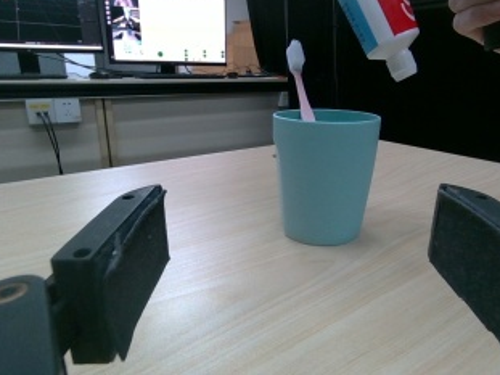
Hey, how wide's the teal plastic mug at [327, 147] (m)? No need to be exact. 0.07 m
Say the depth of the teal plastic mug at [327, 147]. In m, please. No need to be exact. 0.25 m
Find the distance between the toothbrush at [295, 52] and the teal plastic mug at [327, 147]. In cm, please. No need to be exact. 12 cm
